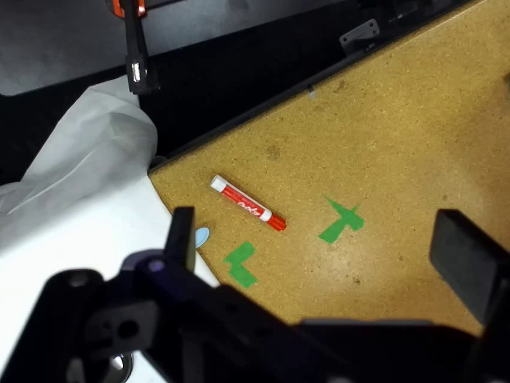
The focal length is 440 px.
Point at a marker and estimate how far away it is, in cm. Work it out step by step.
Pixel: (247, 203)
Edge pixels: (212, 179), (285, 227)
Apparent size = sqrt((285 - 212)^2 + (227 - 179)^2) = 87 px
Real size: about 11.8 cm
Depth = focal length * real size / apparent size = 440 * 11.8 / 87 = 59.7 cm
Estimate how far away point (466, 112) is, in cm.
57.7
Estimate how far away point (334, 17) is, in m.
1.20
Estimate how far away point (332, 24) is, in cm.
120.4
